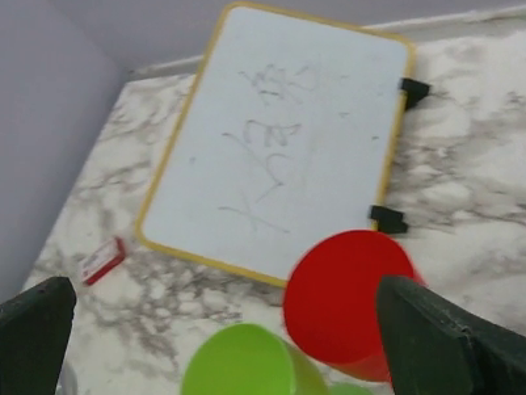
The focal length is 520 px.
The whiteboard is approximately 8.3 in in width.
